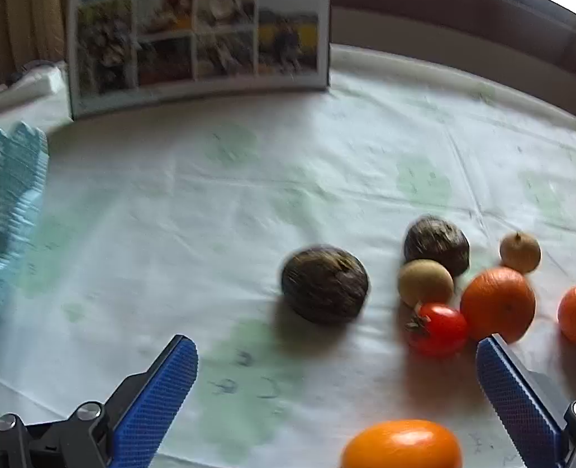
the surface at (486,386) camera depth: 9.2 centimeters
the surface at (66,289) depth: 16.3 centimeters
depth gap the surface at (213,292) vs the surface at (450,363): 2.7 centimeters
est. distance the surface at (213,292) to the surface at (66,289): 8.9 centimeters
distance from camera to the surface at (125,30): 28.5 centimeters
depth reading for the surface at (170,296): 16.5 centimeters
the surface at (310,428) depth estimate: 12.1 centimeters
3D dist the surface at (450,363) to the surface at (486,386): 5.2 centimeters
